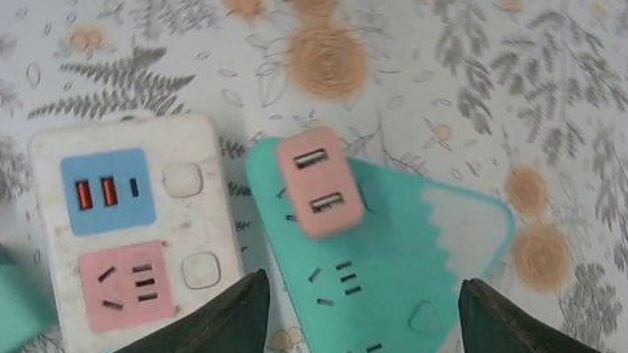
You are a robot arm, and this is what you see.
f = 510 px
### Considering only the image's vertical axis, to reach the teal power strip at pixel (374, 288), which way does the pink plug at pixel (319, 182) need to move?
down

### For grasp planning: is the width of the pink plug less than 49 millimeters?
Yes

